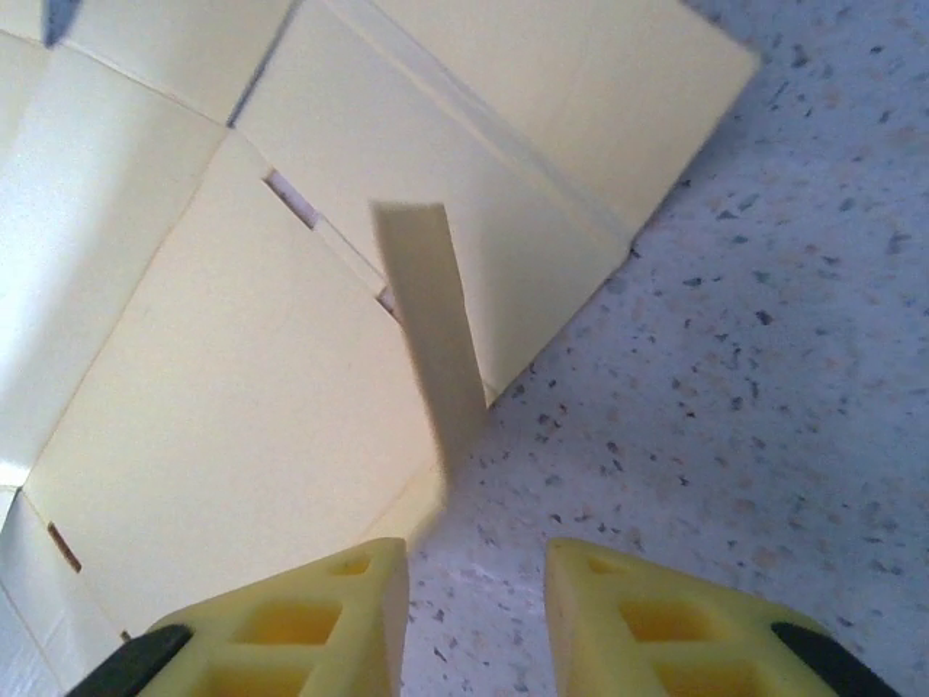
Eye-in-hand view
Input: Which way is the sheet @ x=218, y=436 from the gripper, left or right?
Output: left
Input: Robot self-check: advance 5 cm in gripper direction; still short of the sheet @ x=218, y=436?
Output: yep
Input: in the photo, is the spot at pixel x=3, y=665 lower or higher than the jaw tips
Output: lower
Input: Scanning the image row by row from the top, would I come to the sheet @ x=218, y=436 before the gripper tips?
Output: yep
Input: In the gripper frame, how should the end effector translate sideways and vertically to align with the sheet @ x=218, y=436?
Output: 7.2 cm to the left / 2.0 cm down
